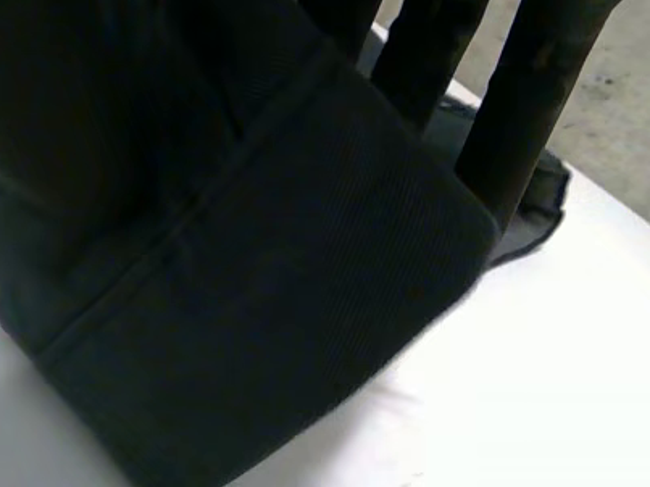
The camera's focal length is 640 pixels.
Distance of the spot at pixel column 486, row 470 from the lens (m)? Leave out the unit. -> 0.255
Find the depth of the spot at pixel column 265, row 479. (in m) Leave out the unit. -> 0.203
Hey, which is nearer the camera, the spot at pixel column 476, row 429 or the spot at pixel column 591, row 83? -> spot at pixel column 476, row 429
